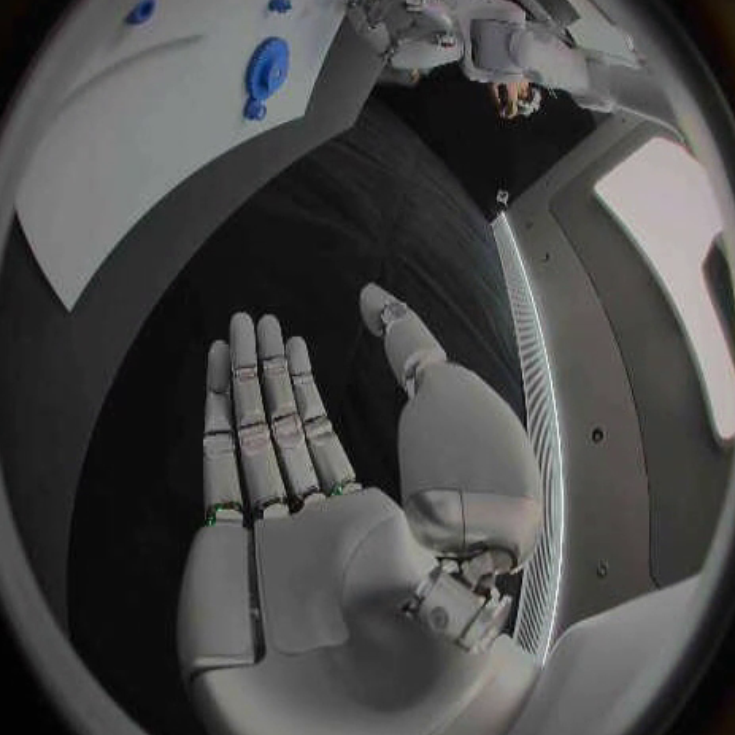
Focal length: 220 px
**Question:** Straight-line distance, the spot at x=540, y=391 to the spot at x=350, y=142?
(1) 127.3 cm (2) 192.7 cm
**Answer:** 2

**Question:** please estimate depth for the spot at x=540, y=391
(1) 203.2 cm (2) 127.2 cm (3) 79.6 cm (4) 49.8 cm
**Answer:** 2

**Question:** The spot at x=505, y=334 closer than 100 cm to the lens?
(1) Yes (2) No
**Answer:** 2

